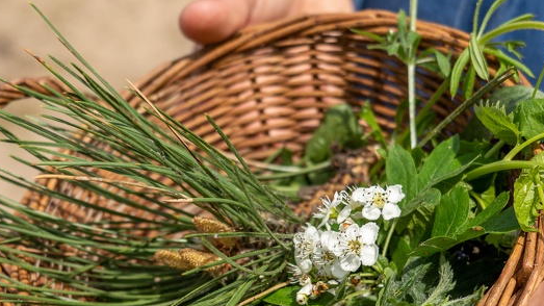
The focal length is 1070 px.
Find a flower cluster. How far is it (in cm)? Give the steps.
Pixel: (341, 237)
Opposite edges: (296, 300), (393, 184)
Size in the image = sqrt((393 - 296)**2 + (300 - 184)**2) = 151 px
Physical size ~ 5.3 cm
Depth = focal length * physical size / size in the image = 1070 * 5.3 / 151 = 37.6 cm
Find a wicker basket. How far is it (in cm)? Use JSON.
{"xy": [264, 120], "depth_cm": 50.4}
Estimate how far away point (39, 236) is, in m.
0.426
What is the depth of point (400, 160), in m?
0.397
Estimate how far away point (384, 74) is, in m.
0.488
